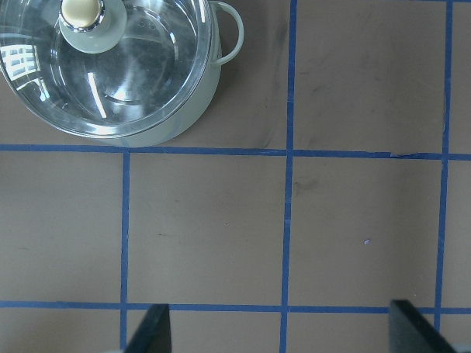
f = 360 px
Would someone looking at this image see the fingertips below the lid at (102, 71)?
yes
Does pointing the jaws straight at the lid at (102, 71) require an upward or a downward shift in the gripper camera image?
up
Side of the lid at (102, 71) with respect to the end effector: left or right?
left
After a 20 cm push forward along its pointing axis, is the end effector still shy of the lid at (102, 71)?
yes
